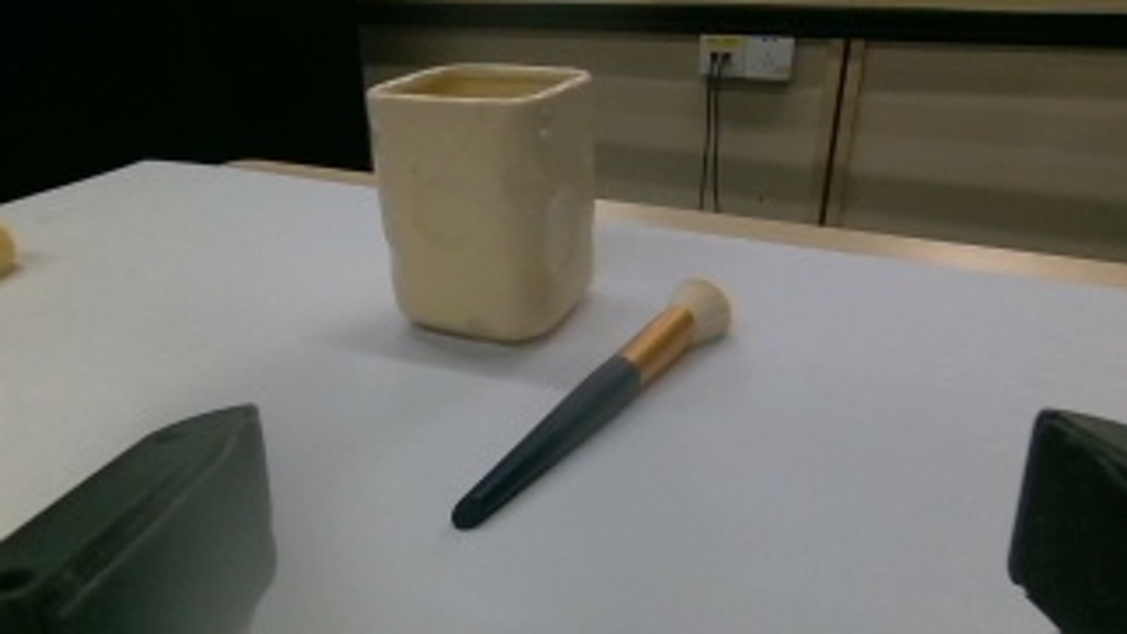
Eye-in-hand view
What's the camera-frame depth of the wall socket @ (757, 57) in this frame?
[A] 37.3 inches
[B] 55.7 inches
[B]

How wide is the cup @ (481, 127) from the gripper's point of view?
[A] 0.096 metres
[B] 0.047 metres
[A]

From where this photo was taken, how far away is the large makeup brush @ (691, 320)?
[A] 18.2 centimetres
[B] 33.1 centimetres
[B]

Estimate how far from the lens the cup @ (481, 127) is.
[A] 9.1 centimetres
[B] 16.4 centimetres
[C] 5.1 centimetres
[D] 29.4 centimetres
[D]

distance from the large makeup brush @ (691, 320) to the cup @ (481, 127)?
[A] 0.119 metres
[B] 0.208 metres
[A]

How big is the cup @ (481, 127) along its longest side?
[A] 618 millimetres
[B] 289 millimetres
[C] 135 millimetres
[C]

